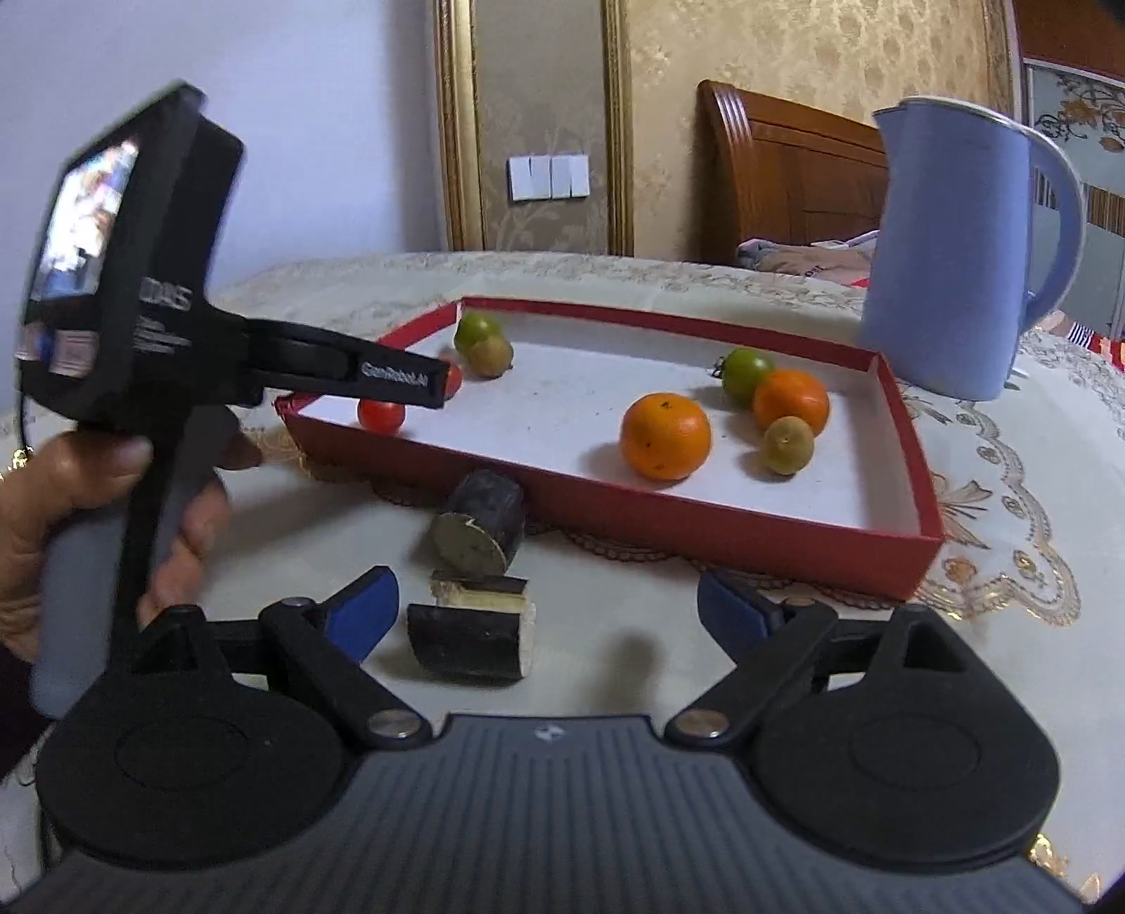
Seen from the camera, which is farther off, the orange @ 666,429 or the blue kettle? The blue kettle
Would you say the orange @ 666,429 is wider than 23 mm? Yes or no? Yes
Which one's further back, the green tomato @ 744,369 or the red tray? The green tomato
